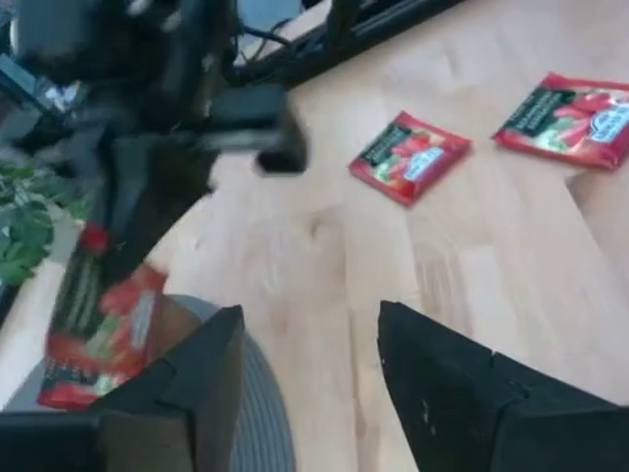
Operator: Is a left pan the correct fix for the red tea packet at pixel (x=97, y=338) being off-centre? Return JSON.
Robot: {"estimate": "yes"}
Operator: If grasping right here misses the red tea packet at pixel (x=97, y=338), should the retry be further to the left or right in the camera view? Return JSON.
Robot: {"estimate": "left"}
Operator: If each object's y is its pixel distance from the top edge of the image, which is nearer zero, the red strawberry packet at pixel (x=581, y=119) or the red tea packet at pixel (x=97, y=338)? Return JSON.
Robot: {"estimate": "the red strawberry packet"}
